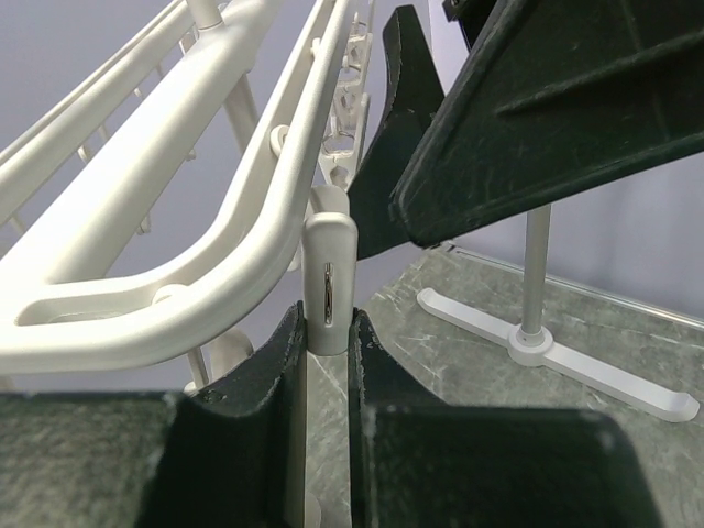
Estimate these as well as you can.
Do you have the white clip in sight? yes
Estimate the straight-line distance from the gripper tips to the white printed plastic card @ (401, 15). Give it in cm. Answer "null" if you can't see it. null
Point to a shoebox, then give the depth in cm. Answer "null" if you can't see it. null
